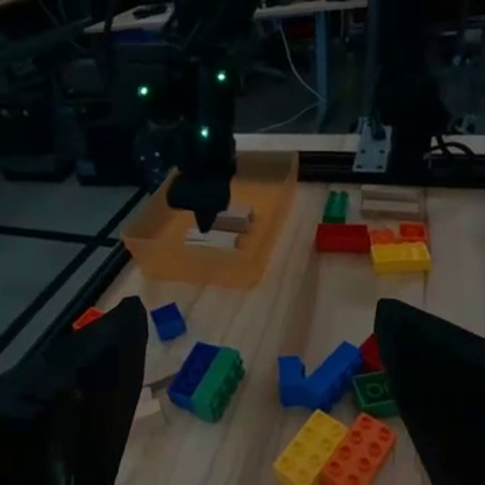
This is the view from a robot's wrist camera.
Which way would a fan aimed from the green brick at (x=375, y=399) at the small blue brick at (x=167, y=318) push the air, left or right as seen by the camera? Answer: left
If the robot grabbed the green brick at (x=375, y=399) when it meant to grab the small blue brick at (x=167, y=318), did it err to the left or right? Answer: right
